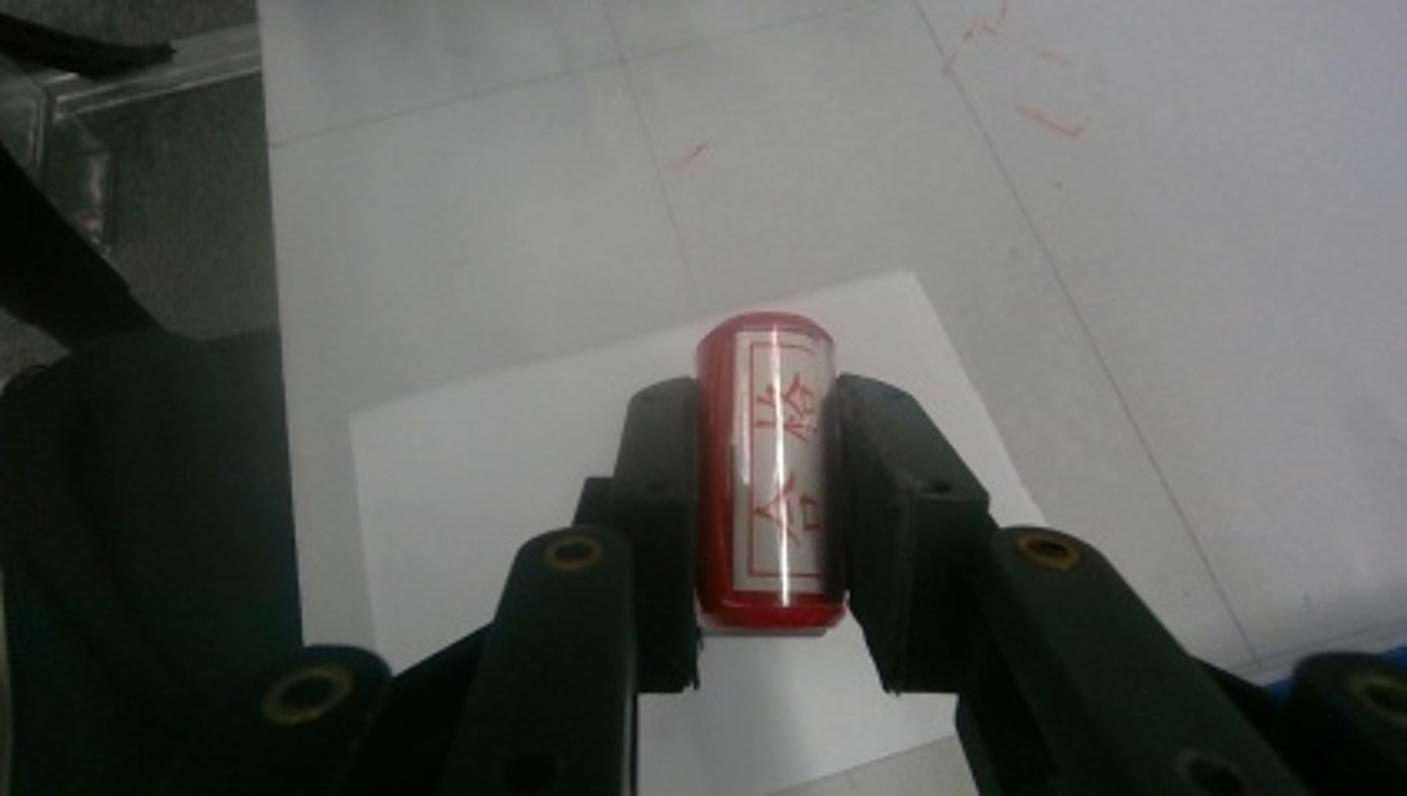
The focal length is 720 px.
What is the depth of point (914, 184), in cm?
19.7
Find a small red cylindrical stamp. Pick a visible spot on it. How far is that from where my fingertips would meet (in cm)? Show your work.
Where the fingertips would meet: pixel (759, 439), depth ≈ 11.2 cm
Small red cylindrical stamp: pixel (768, 588), depth ≈ 8.5 cm
Forward = object depth - fingertip depth = 8.5 - 11.2 = -2.7 cm
Right of the fingertips ≈ -0.1 cm
Down from the fingertips ≈ 1.6 cm
Straight-line distance = √(forward² + right² + down²) = √((-2.7)² + (-0.1)² + 1.6²) = 3.1 cm
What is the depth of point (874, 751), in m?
0.147
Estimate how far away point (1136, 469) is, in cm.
16.8
